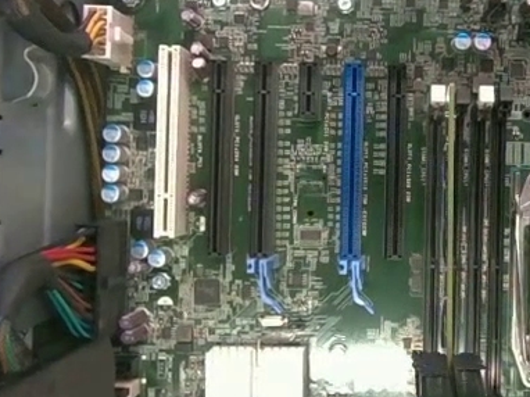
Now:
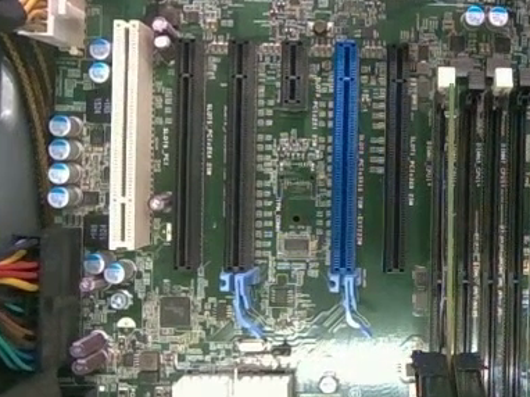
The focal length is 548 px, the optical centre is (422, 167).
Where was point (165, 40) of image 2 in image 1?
[201, 62]
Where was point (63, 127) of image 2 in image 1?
[114, 134]
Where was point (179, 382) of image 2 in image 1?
[210, 351]
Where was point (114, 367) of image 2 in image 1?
[154, 339]
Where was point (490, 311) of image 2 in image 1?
[475, 292]
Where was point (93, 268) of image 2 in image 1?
[138, 254]
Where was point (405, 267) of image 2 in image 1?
[403, 254]
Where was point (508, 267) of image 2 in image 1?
[491, 254]
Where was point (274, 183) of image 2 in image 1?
[291, 183]
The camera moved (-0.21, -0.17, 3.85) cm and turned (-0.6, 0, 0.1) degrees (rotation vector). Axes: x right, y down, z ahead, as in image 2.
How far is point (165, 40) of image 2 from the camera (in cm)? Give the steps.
Match in image 1: (201, 62)
Lens distortion: small
Corrected for the turn = (201, 62) rotated by (0.6, 0, -0.1) degrees = (200, 56)
Parallax in x = 200 - 165 = 35 px
Pixels from centre = 200 - 422 = -222 px
Depth = (focal length * move right - pixels from centre * move ahead) / parallax = (548 * (-0.21) - (-222) * 3.85) / 35 = (-115.08 - (-854.7)) / 35 = 739.62 / 35 = 21.1 cm
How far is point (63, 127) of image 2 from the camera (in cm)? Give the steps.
Match in image 1: (114, 134)
Lens distortion: small
Corrected for the turn = (114, 134) rotated by (0.6, 0, -0.1) degrees = (114, 129)
Parallax in x = 114 - 63 = 51 px
Pixels from centre = 114 - 422 = -308 px
Depth = (focal length * move right - pixels from centre * move ahead) / parallax = (548 * (-0.21) - (-308) * 3.85) / 51 = (-115.08 - (-1185.8)) / 51 = 1070.72 / 51 = 21.0 cm
